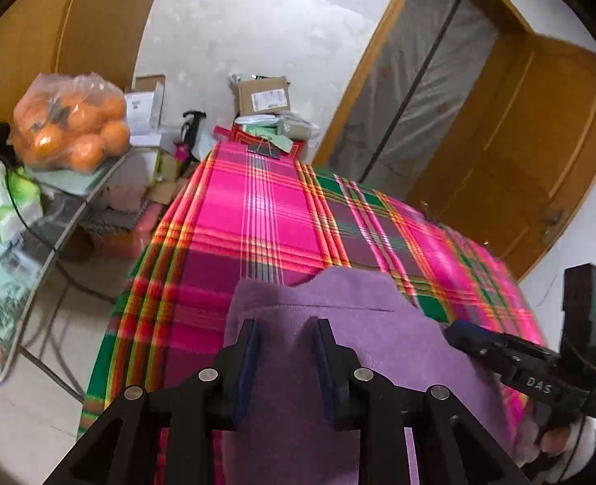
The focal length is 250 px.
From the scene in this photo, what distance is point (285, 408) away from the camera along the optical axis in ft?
0.284

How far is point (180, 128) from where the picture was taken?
95.6cm

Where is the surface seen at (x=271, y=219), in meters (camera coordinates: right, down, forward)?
(-0.025, -0.022, 0.239)

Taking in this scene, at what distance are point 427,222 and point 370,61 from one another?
899 mm

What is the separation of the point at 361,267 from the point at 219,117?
1.043 metres

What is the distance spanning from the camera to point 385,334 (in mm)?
143

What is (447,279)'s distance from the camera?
0.970 ft

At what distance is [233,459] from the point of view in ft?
0.232

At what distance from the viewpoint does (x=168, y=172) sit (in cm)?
91.4

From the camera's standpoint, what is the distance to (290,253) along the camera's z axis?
21.2 cm

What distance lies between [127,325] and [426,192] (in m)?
1.733

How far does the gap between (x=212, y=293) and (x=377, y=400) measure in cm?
12.2

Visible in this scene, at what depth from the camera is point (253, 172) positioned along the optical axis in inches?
11.75

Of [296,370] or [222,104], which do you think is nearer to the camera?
[296,370]

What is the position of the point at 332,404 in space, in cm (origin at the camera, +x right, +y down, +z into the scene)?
(1.1, 4.9, 6.6)

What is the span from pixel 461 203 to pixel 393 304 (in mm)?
1347

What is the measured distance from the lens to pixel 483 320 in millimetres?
265

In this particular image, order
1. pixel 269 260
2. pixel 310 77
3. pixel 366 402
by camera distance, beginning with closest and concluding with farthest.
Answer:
pixel 366 402, pixel 269 260, pixel 310 77

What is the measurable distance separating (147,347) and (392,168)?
1727mm

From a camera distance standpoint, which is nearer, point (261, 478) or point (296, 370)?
point (261, 478)

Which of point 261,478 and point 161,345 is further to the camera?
point 161,345

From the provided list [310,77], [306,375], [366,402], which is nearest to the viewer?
[366,402]

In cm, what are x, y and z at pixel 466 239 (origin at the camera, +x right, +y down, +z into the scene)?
(38.0, -1.4, 47.7)
